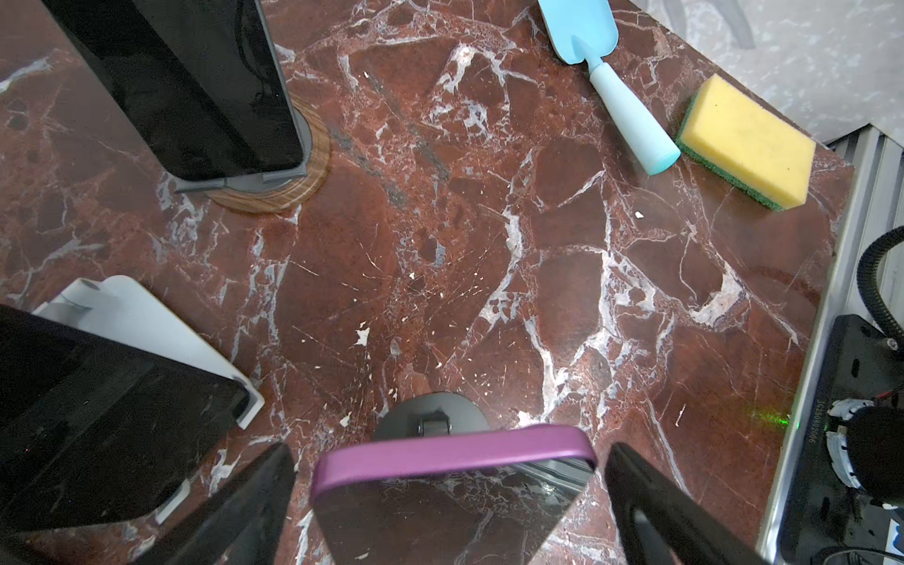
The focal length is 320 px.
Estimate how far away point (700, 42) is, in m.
0.36
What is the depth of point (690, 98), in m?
0.31
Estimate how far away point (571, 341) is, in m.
0.24
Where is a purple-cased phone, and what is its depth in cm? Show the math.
Position in the image: (440, 509)
Endpoints: (316, 516), (582, 488)
Size in the image = √((582 - 316)² + (516 - 488)²) = 267 px
True size ≈ 6.8 cm
Depth = focal length · true size / size in the image = 320 · 6.8 / 267 = 8.1 cm
